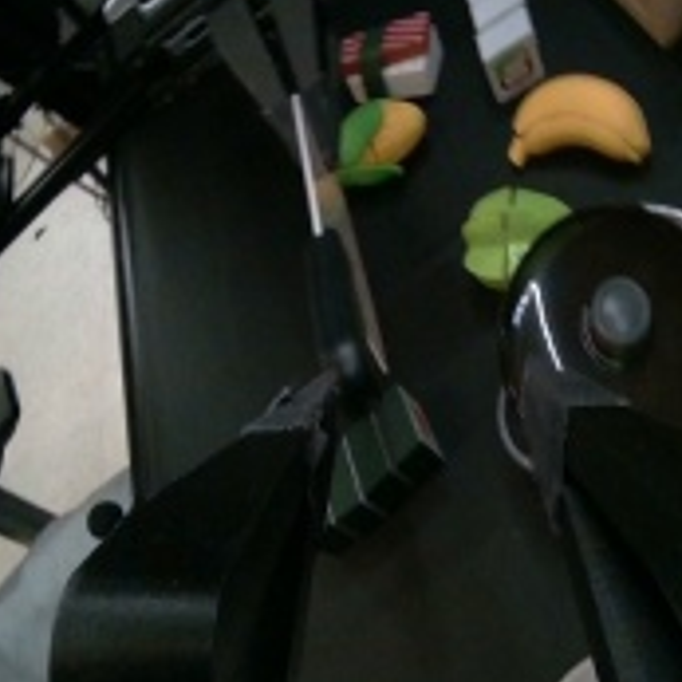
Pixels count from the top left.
Which sits further from the lens, pixel [613, 613] or pixel [143, 116]?
Answer: Pixel [143, 116] is the farther one.
Estimate the camera's range to pixel [502, 151].
Answer: Around 382 millimetres.
Quick one: depth of pixel [68, 167]?
Answer: Approximately 626 millimetres.
Is pixel [203, 270] at less than 1000 millimetres from the camera? True or false?
Answer: true
please estimate depth for pixel [179, 545]
Answer: It's about 88 millimetres away.
Distance of pixel [206, 104] from the lens?
Answer: Around 572 millimetres.
Give me the direct distance from pixel [206, 104] to pixel [502, 151].
Answer: Close to 302 millimetres.
